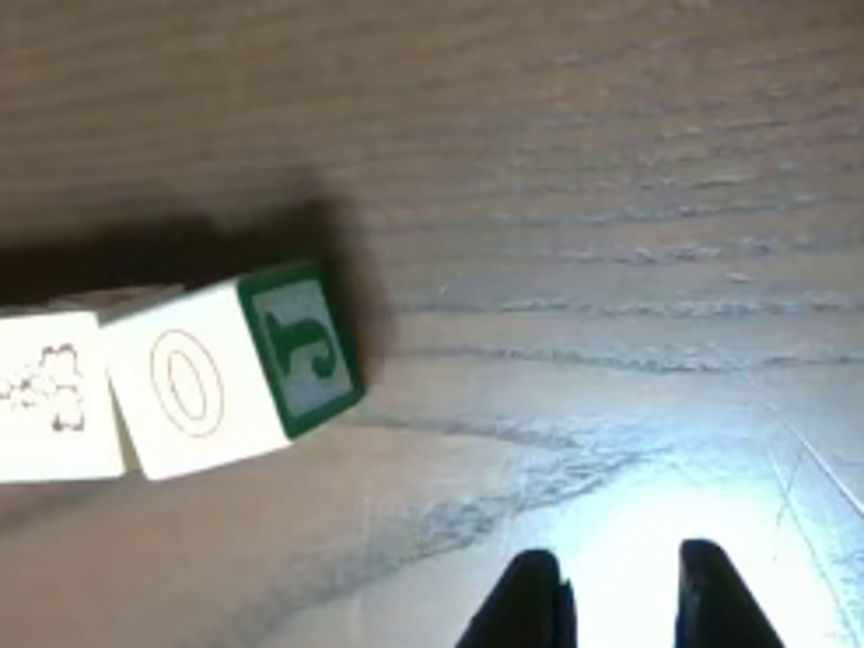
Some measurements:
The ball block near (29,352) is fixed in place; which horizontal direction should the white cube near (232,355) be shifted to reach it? Left.
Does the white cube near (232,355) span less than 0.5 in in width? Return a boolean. False
